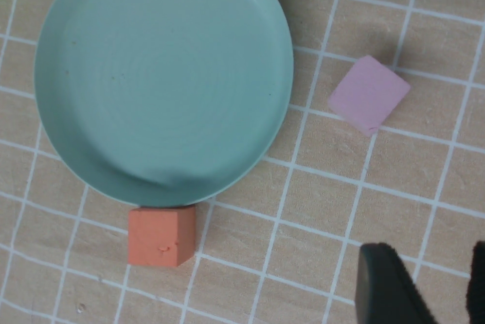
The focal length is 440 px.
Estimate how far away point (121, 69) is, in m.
0.325
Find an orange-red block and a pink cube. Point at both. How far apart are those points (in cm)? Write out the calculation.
Orange-red block: pixel (160, 227), depth ~ 28.6 cm
Pink cube: pixel (370, 91), depth ~ 26.3 cm
Gap across the image ~ 15.5 cm
Depth gap = 28.6 - 26.3 = 2.3 cm
Straight-line distance = sqrt(gap across the image**2 + depth gap**2) = sqrt(15.5**2 + 2.3**2) = 15.7 cm
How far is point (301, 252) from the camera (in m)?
0.304
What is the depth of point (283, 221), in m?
0.306
